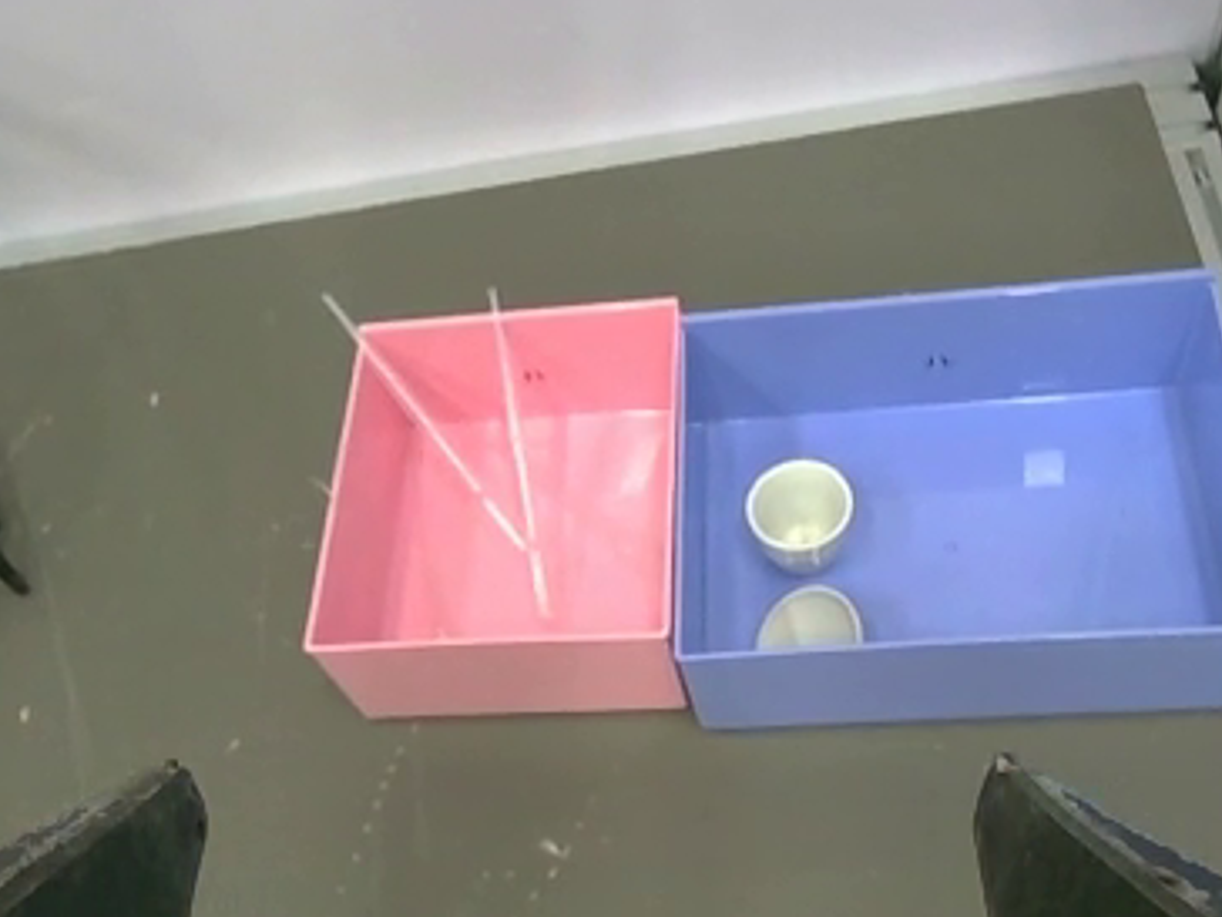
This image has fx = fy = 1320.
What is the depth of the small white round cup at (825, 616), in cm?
57.2
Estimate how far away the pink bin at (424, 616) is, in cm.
60.5
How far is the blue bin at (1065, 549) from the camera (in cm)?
56.7
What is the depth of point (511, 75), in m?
0.72
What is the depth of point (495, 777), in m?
0.57
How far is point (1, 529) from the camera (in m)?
0.69
